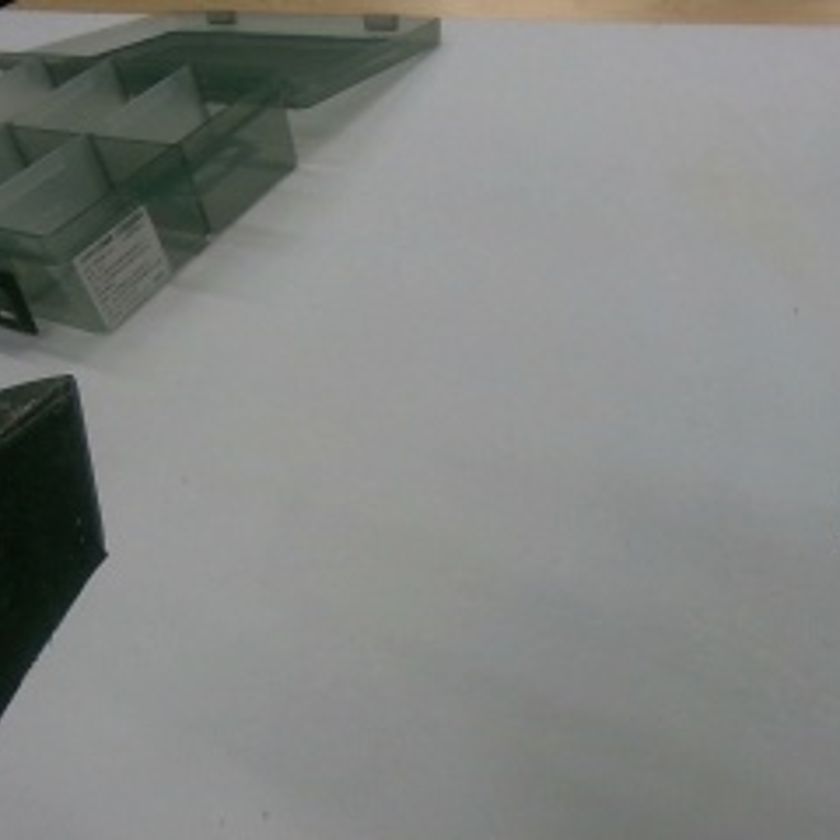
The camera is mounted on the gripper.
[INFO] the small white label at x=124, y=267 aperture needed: 31 millimetres.
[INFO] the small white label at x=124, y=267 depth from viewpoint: 263 millimetres.
